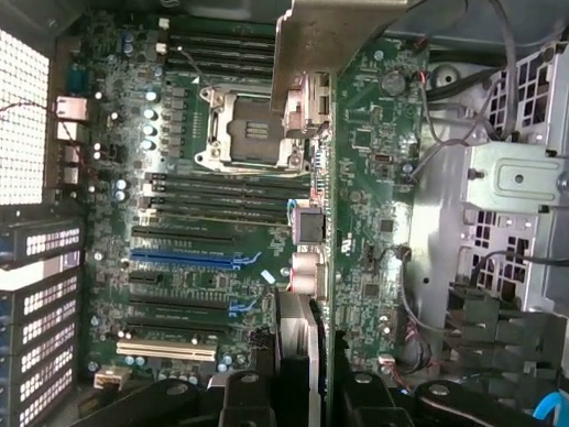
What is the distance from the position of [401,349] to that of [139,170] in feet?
0.926

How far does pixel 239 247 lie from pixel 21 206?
6.73 inches

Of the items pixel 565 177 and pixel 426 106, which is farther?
pixel 426 106

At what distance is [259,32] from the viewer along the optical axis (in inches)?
14.63

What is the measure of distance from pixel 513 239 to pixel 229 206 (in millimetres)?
230

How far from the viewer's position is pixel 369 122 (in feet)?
1.251

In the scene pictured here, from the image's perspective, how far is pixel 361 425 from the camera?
0.086 meters

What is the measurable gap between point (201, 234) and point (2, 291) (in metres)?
0.155

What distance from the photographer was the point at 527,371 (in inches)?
12.32

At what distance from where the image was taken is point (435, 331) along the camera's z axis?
0.389 m

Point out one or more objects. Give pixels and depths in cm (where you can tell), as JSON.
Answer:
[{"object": "gpu", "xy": [310, 227]}, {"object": "green motherboard", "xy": [209, 206], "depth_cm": 37.6}, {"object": "bracket", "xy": [334, 8]}]

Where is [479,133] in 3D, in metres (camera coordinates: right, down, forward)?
(0.175, -0.072, 0.395)

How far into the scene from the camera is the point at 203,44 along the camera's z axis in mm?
368

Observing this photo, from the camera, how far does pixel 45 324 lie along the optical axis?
0.313 meters

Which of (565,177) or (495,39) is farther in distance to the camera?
(495,39)

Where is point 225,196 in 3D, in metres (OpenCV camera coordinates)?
(-0.052, -0.015, 0.375)

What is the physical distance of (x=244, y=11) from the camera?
35.8cm

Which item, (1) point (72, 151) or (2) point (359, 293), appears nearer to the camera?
(1) point (72, 151)
